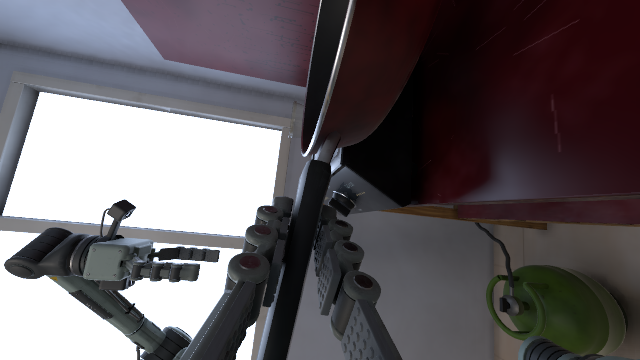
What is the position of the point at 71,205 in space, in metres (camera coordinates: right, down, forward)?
(-0.959, 0.098, 0.907)

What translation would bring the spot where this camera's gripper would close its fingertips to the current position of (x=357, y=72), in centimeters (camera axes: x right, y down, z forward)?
(2.9, -8.2, -3.3)

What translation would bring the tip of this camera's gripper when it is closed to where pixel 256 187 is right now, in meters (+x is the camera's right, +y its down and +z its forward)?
(-0.271, 0.003, 0.897)

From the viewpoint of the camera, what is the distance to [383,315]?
3.340 feet

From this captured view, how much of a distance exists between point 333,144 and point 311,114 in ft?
0.50

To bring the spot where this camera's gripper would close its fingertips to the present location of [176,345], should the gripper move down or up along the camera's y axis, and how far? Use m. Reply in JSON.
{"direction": "down", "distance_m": 0.336}

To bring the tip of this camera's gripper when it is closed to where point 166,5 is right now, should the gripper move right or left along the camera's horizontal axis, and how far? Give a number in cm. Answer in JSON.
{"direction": "left", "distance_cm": 37.2}

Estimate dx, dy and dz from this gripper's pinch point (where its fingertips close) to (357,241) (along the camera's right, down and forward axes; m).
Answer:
(0.177, 0.242, 0.893)

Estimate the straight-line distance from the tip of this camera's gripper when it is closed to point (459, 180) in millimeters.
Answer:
203

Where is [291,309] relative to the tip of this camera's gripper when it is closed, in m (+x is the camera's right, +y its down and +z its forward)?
(-0.003, 0.032, -0.034)

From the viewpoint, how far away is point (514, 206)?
669mm

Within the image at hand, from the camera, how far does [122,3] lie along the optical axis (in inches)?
25.31

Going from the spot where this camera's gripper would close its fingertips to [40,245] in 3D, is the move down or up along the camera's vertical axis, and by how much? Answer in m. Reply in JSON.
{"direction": "down", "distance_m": 0.068}

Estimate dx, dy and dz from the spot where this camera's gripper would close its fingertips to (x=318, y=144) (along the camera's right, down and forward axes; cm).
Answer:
(1.0, -5.4, 1.2)

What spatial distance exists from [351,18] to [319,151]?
0.07m

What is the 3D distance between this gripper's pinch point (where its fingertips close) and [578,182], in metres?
0.18

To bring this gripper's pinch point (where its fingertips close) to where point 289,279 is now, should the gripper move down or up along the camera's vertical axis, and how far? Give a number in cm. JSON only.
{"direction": "down", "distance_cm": 1.9}

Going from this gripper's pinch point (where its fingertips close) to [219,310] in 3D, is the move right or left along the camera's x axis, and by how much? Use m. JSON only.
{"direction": "left", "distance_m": 0.020}

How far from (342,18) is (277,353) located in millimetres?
321

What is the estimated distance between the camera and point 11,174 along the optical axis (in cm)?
87.6
